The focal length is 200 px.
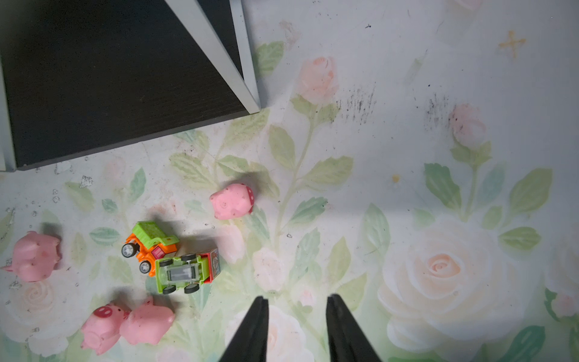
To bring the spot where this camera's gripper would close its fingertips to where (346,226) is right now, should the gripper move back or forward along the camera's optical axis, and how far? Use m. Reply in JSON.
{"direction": "forward", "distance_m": 0.120}

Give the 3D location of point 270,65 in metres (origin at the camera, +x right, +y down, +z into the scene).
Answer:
(-0.023, -0.124, 0.223)

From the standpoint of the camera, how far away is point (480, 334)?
203 mm

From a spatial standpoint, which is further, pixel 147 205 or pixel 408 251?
pixel 147 205

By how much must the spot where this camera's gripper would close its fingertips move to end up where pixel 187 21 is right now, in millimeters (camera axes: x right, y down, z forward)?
(-51, -125, 3)

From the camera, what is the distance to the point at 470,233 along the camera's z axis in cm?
20.6

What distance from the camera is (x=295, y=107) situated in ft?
0.727

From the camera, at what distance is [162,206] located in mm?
229

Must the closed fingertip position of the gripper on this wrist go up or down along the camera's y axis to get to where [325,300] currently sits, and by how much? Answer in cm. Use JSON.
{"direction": "down", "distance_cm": 6.1}

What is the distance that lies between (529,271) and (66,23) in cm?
55.5

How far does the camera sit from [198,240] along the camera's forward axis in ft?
0.738

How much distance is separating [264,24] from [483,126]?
25.1 centimetres

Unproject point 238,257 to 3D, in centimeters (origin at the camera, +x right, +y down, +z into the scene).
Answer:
(-5.7, 7.2, 22.1)

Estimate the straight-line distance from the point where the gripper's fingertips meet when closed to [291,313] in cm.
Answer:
14.2

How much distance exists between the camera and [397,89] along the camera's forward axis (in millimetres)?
215

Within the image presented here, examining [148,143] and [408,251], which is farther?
[148,143]

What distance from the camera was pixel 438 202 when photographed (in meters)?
0.209

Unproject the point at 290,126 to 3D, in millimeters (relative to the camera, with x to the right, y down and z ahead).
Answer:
(0, -61, 221)

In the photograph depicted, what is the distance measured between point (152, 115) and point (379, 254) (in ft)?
0.920

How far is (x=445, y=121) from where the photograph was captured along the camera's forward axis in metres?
0.211

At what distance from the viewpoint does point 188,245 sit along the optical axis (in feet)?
0.740

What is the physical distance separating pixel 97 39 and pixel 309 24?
240 millimetres

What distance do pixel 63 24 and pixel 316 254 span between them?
1.230 feet

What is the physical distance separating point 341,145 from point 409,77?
0.320 feet
